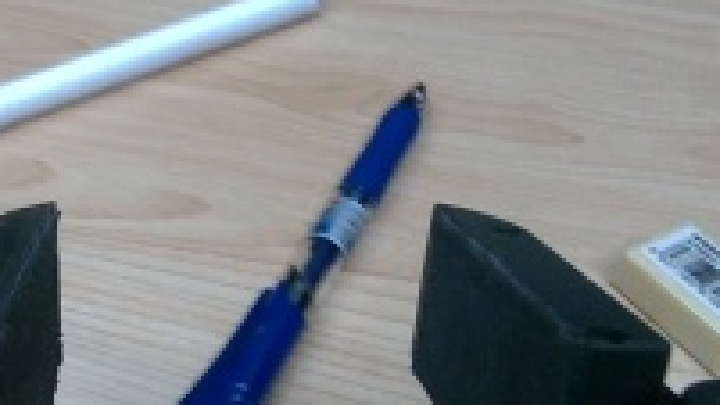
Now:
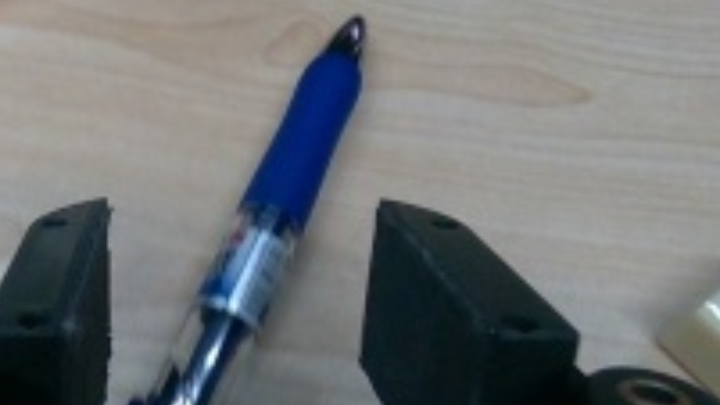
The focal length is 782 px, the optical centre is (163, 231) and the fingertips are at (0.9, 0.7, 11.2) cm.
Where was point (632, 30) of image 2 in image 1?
[618, 100]
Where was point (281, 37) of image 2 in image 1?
[369, 98]
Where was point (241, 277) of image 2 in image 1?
[336, 222]
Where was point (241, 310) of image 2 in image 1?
[336, 239]
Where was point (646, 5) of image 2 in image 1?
[631, 84]
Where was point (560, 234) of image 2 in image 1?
[550, 219]
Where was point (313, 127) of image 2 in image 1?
[385, 149]
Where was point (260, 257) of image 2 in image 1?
[348, 213]
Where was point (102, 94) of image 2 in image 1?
[248, 127]
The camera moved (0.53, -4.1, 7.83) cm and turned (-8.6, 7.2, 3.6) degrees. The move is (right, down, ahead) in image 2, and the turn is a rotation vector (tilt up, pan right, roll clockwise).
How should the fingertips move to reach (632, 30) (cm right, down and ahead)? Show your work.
In image 1: (618, 100)
Lens distortion: small
Without the rotation = (618, 100) rotated by (8.6, -7.2, -3.6) degrees = (497, -38)
Disparity in x = 497 - 632 = -135 px
Pixels from centre = 497 - 163 = 334 px
Depth = (focal length × move right - pixels from centre × move ahead) / disparity = (782 × 0.53 - 334 × 7.83) / (-135) = (414.46 - 2615.22) / (-135) = -2200.76 / (-135) = 16.3 cm
Right of the camera = (x - centre x) × depth / focal length = (632 - 163) × 16.3 / 782 = 9.8 cm
Down from the camera = (y - centre y) × depth / focal length = (30 - 231) × 16.3 / 782 = -4.2 cm
From the fingertips = (right, down, depth) - fingertips = (9.8, -4.2, 16.3) - (0.9, 0.7, 11.2) = (8.9, -4.9, 5.1) cm
Between the fingers? no
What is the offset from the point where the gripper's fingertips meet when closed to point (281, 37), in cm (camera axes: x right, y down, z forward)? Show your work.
In image 1: (369, 98)
Lens distortion: small
Without the rotation = (369, 98) rotated by (8.6, -7.2, -3.6) degrees = (260, -32)
Disparity in y = -32 - 37 = -69 px
Pixels from centre = -32 - 231 = -263 px
Depth = (focal length × move down - pixels from centre × move ahead) / disparity = (782 × (-4.1) - (-263) × 7.83) / (-69) = (-3206.2 - (-2059.29)) / (-69) = -1146.91 / (-69) = 16.6 cm
Right of the camera = (x - centre x) × depth / focal length = (281 - 163) × 16.6 / 782 = 2.5 cm
Down from the camera = (y - centre y) × depth / focal length = (37 - 231) × 16.6 / 782 = -4.1 cm
From the fingertips = (right, down, depth) - fingertips = (2.5, -4.1, 16.6) - (0.9, 0.7, 11.2) = (1.6, -4.8, 5.4) cm
Between the fingers? no
